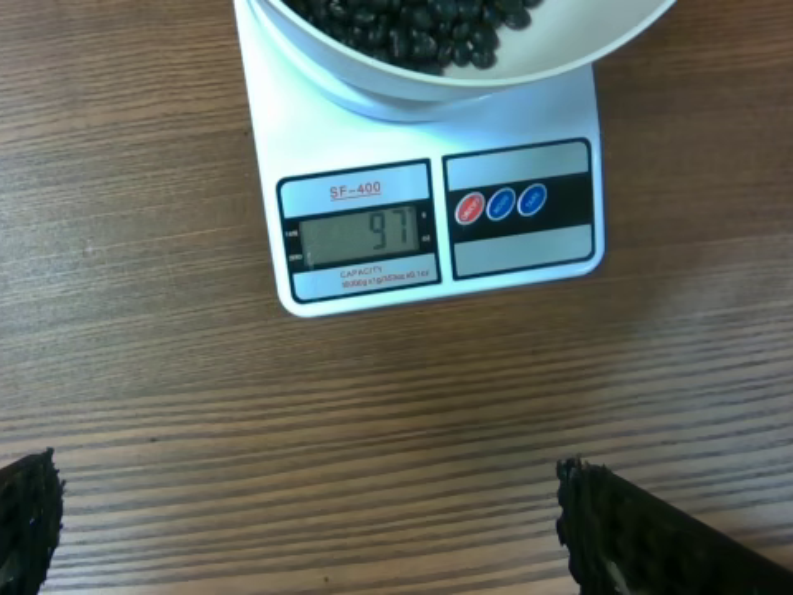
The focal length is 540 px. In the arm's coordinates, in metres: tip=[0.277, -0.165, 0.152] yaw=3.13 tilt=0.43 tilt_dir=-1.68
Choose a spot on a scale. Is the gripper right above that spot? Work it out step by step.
Scale: at (440, 248)
Spot straight below the gripper: (303, 359)
Gap right in the picture ≈ 0.060 m
Gap up in the picture ≈ 0.053 m
Picture right, in the arm's axes = (cos(yaw), sin(yaw)) = (cos(3.13), sin(3.13)) = (-1.000, 0.012)
Picture up, in the arm's axes = (-sin(yaw), cos(yaw)) = (-0.012, -1.000)
Move = gap right × picture right + gap up × picture up = 0.060 × (-1.000, 0.012) + 0.053 × (-0.012, -1.000) = (-0.061, -0.052) m
Target = tip + move = (0.277, -0.165) + (-0.061, -0.052) = (0.216, -0.217) m
Length of the move = √((-0.061)² + (-0.052)²) = 0.080 m
Lined up (within 0.02 m)? 0.080 ≥ 0.02, so no
